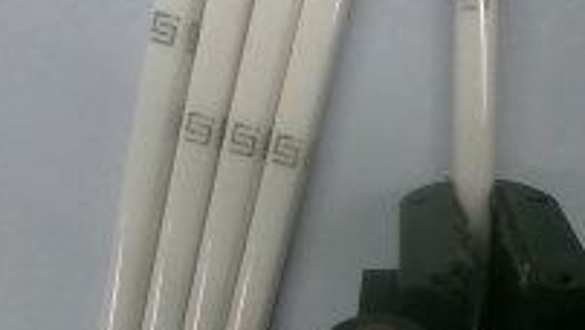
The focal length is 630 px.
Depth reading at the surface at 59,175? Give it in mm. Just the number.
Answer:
123
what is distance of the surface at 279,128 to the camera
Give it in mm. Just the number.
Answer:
108
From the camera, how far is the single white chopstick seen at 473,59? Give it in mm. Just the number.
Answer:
106
